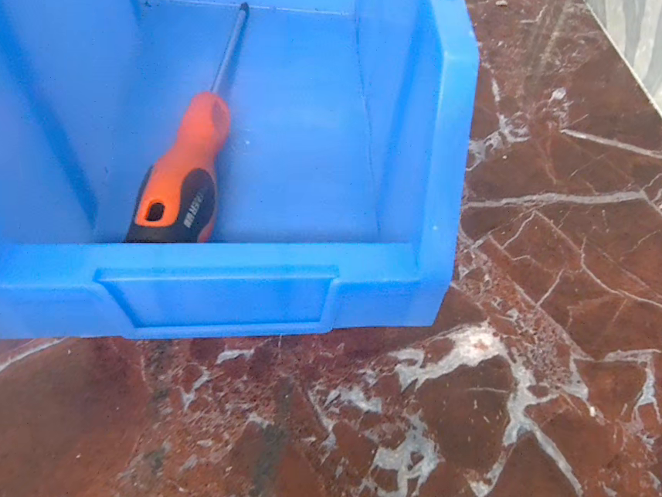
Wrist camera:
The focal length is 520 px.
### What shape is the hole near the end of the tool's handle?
It is a small rounded oblong.

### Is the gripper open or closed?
No gripper is visible in the photo, so it can't be told.

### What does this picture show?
An orange and black screwdriver lies in a blue plastic bin on a reddish-brown marbled surface with pale veins.

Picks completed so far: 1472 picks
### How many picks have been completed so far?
1472 picks have been completed so far.

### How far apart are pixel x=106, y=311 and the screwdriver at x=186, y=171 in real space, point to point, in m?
0.066

